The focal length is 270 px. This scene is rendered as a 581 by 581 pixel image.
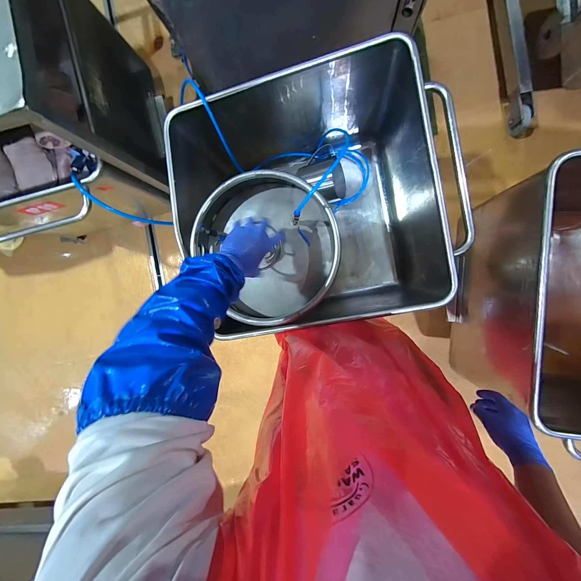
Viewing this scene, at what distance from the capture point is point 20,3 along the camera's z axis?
21.69 inches

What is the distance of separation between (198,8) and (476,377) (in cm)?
139.7

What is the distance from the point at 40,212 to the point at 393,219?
1.25m

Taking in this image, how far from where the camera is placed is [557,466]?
73.07 inches

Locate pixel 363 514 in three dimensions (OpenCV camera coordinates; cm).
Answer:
(5.1, 15.8, 19.0)

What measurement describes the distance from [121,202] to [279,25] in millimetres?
988

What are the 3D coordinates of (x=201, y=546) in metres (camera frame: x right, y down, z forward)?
(-0.059, 0.167, 0.177)

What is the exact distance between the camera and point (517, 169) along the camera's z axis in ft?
3.92

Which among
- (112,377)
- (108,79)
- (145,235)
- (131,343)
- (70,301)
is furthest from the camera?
(70,301)

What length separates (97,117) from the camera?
80.9 centimetres

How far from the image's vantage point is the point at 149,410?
25.5 centimetres

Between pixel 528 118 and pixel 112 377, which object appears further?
pixel 528 118

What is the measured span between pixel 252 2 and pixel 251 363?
4.578 ft

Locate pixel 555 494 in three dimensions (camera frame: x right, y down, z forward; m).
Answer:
(0.404, 0.311, 0.411)

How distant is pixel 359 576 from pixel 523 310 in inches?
31.84

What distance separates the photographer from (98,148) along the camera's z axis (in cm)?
72.7

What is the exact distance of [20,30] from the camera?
1.766 ft

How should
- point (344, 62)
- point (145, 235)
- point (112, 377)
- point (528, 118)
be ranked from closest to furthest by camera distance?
point (112, 377) → point (344, 62) → point (528, 118) → point (145, 235)

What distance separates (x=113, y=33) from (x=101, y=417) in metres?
1.41

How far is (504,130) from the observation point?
1.21 m

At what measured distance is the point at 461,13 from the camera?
3.984ft

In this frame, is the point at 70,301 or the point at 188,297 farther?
the point at 70,301

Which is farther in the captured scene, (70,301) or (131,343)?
(70,301)
